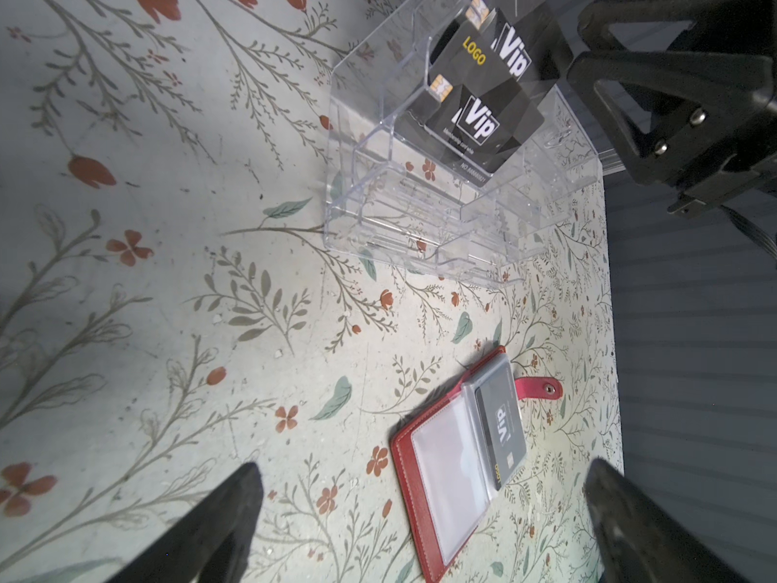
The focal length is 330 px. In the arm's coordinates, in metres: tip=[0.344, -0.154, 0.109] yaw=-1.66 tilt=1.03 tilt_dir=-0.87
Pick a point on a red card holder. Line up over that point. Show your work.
Red card holder: at (533, 387)
Spot straight below the gripper: (274, 431)
Offset right in the image ≈ 0.246 m
Offset up in the image ≈ 0.004 m
Image right, in the arm's axes = (cos(yaw), sin(yaw)) = (cos(-1.66), sin(-1.66)) = (-0.089, -0.996)
Image up, in the arm's axes = (-sin(yaw), cos(yaw)) = (0.996, -0.089)
Move = offset right × image right + offset up × image up = 0.246 × (-0.089, -0.996) + 0.004 × (0.996, -0.089) = (-0.018, -0.245) m
Goal = tip + move = (0.344, -0.154) + (-0.018, -0.245) = (0.326, -0.399) m
Length of the move = √((-0.018)² + (-0.245)²) = 0.246 m
Lined up to begin with (within 0.02 m)? 0.246 ≥ 0.02, so no
